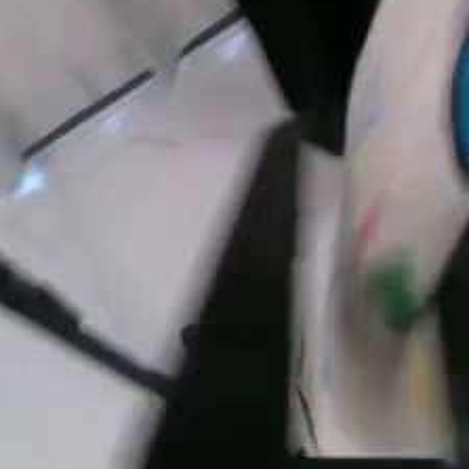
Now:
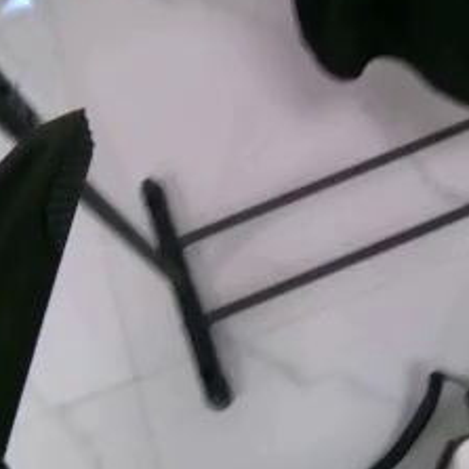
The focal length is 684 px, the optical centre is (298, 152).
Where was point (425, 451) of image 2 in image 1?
out of view
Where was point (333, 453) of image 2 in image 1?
out of view
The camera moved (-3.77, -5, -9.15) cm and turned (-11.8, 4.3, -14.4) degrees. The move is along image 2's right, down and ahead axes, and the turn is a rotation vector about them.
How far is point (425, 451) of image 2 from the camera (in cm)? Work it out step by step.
In image 1: out of view, so can't triangulate
Depth by eye ≈ 100.1 cm
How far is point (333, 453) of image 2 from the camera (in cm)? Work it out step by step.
In image 1: out of view, so can't triangulate
Depth by eye ≈ 101.5 cm
